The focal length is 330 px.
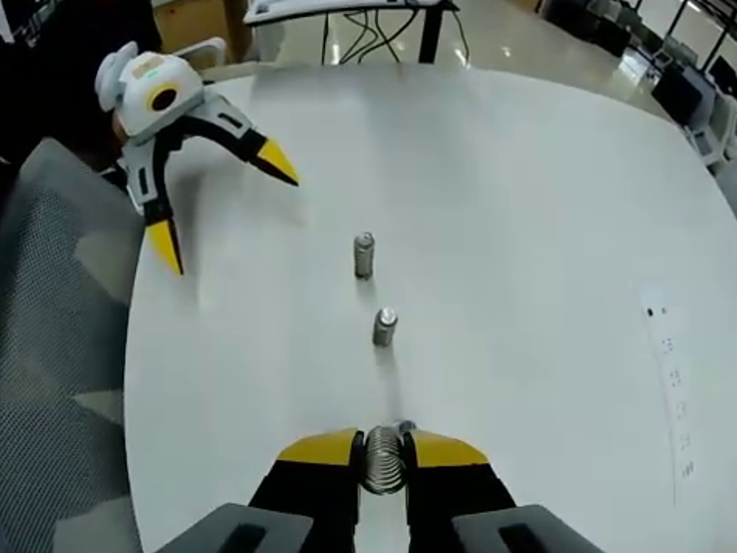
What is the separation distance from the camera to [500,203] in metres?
0.344

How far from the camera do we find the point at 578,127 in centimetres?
43.9

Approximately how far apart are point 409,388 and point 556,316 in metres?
0.164

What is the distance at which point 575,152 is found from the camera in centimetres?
40.4

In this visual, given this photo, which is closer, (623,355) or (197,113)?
(197,113)

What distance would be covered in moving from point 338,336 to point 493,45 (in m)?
3.019

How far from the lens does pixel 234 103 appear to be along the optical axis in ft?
1.379

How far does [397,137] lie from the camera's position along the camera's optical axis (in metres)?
0.385

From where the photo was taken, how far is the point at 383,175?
0.352m

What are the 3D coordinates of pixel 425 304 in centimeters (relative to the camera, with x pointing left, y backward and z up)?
(-5.0, -28.6, -2.4)

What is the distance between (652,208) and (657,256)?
0.103 metres

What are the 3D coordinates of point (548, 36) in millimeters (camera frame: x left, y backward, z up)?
(-2039, -2596, 2807)

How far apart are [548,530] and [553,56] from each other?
3593mm

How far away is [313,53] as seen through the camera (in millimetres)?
1873

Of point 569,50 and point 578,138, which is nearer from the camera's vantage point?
point 578,138

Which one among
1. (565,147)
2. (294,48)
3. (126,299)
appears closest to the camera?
(126,299)

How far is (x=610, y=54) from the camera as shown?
2.756 m
